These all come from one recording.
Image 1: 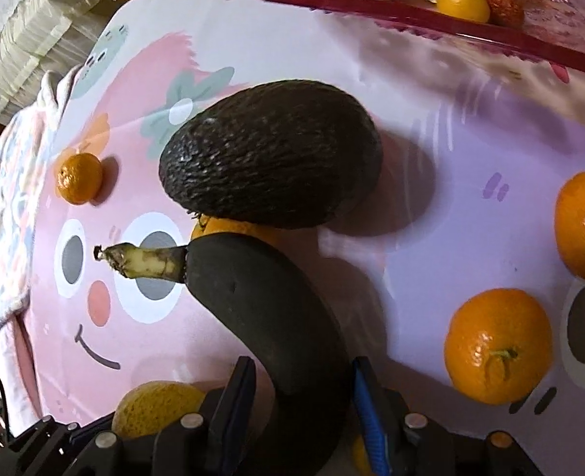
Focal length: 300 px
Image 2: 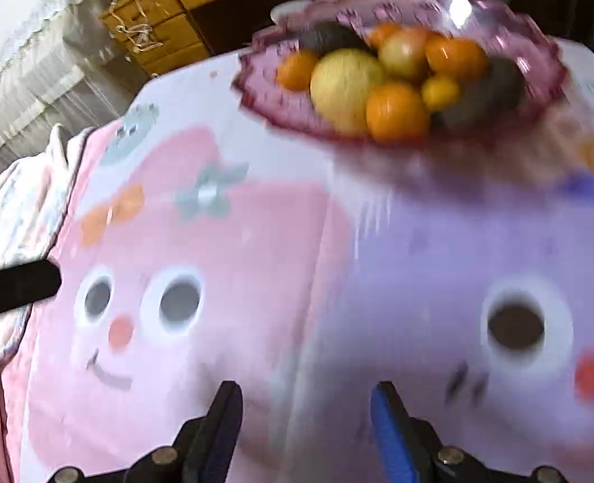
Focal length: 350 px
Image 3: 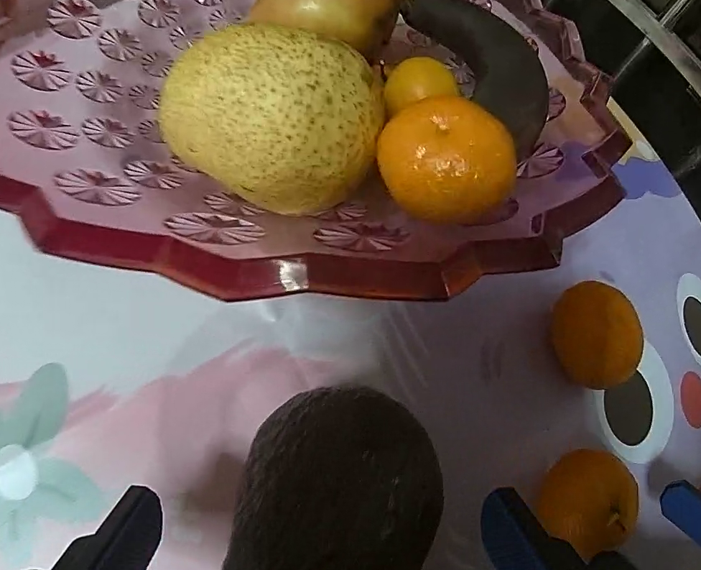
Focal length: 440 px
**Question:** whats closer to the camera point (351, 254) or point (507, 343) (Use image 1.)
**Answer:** Point (507, 343)

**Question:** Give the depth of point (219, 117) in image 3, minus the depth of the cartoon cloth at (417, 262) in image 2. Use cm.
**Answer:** -10.4 cm

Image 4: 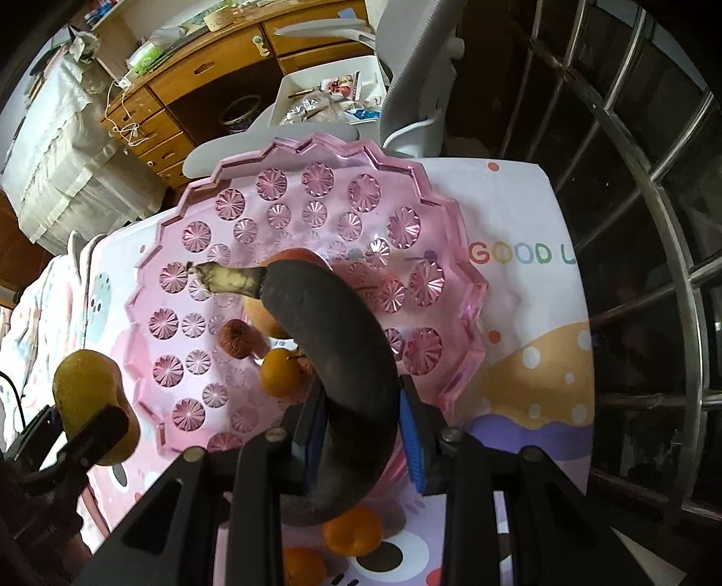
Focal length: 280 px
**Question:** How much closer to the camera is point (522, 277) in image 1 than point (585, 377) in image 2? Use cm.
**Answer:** 4.1 cm

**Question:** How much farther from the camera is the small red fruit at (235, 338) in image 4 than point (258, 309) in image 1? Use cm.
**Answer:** 10.8 cm

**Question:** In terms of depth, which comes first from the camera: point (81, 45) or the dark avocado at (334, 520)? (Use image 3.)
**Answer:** The dark avocado at (334, 520)

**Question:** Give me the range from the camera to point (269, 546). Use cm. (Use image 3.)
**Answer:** 7.6 cm

